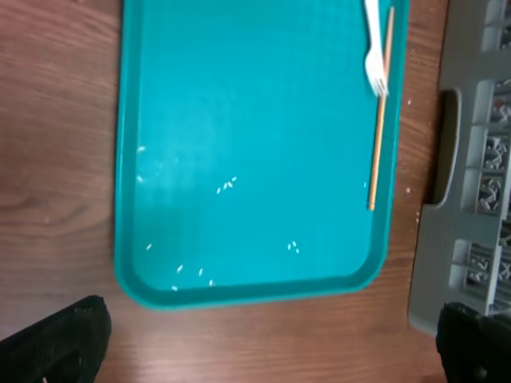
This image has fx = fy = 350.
Could you tell me the side and height adjustment to line the gripper up with the fork?
A) left by 11.3 cm, then up by 3.8 cm
B) right by 11.3 cm, then down by 3.8 cm
C) left by 11.3 cm, then down by 3.8 cm
D) right by 11.3 cm, then up by 3.8 cm
Answer:
D)
How far should the end effector advance along its axis to be level with the fork?
A) 8.0 cm
B) 35.1 cm
C) 16.7 cm
D) 73.6 cm
Answer:
B)
What is the remaining forward travel for the fingers to reach the teal tray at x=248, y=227?
A) 14.9 cm
B) 23.2 cm
Answer:
B)
Compared with the jaws, is the teal tray on the left or the right?
A) left
B) right
Answer:
A)
